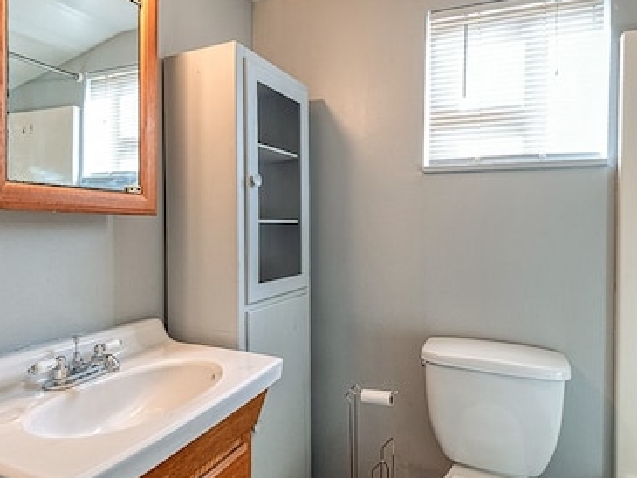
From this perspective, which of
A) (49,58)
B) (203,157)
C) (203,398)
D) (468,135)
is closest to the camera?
(203,398)

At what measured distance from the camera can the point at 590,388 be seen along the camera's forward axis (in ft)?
5.08

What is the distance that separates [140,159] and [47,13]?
0.41 m

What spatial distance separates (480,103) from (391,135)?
36 centimetres

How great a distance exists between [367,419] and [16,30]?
5.75 feet

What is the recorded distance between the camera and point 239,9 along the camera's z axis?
78.1 inches

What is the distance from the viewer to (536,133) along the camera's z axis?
168 cm

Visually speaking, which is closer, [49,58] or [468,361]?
[49,58]

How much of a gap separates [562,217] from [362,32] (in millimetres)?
1088

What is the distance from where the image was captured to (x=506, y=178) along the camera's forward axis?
168cm

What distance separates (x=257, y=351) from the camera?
4.86ft

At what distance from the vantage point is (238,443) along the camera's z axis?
3.87ft

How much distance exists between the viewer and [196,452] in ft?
3.19

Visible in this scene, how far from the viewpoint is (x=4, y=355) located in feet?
3.41

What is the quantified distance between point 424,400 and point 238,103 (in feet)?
4.37

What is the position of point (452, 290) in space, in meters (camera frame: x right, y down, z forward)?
(0.53, 0.21, 1.74)

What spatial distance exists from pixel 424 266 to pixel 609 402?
790mm

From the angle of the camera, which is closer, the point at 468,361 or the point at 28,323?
the point at 28,323

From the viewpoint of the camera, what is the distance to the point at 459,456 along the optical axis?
4.94 ft

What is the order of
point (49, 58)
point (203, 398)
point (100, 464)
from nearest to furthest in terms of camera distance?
point (100, 464) < point (203, 398) < point (49, 58)

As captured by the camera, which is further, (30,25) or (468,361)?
(468,361)

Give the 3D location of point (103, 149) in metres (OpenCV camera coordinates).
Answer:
(-0.61, -0.25, 1.26)

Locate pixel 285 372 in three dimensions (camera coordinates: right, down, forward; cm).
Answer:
(-12, 50, 162)
